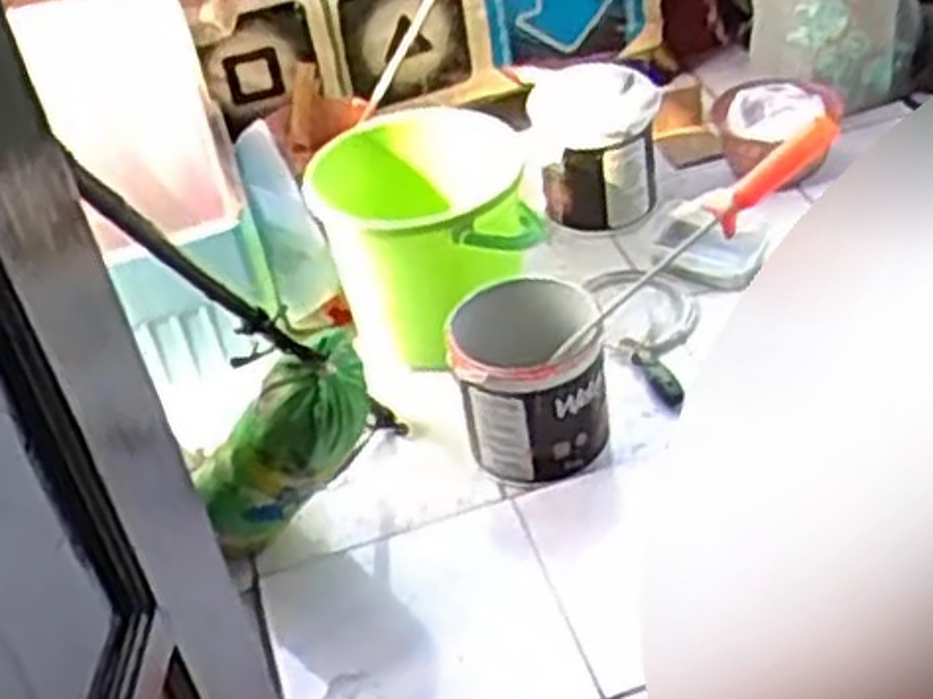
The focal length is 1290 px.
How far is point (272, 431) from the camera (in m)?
1.250
